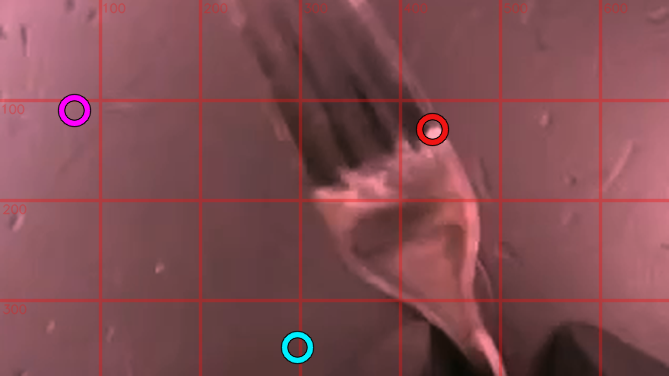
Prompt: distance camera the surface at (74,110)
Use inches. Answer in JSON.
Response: {"result_in": 4.7}

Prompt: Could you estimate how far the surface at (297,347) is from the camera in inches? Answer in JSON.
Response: {"result_in": 4.2}

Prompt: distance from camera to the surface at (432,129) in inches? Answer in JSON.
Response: {"result_in": 4.1}

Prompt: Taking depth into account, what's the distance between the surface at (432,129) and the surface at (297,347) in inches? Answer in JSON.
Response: {"result_in": 1.5}

